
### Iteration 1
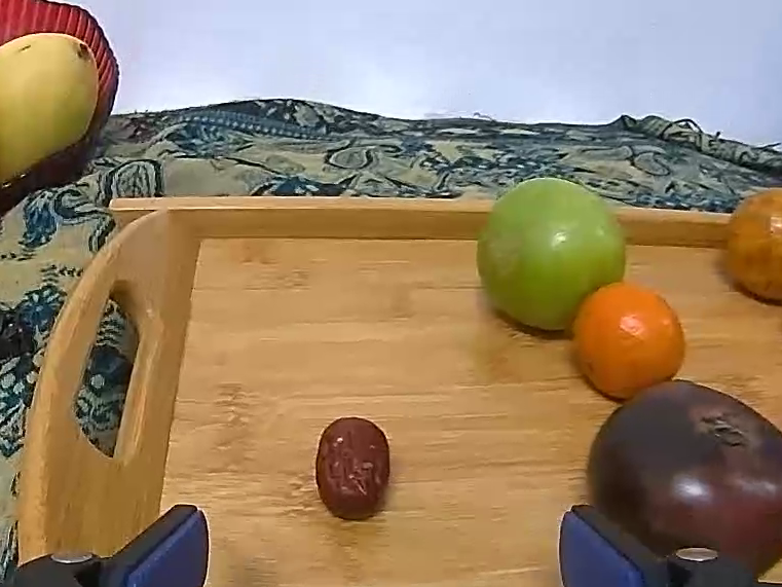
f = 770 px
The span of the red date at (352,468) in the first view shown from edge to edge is 22 millimetres.

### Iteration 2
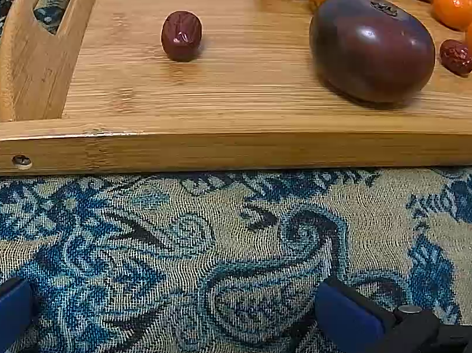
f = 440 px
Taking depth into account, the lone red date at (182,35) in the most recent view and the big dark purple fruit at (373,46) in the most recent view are 97 millimetres apart.
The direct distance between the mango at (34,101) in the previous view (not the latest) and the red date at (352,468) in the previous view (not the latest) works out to 305 millimetres.
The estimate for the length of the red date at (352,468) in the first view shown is 31 millimetres.
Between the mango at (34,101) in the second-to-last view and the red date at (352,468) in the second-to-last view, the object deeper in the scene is the mango.
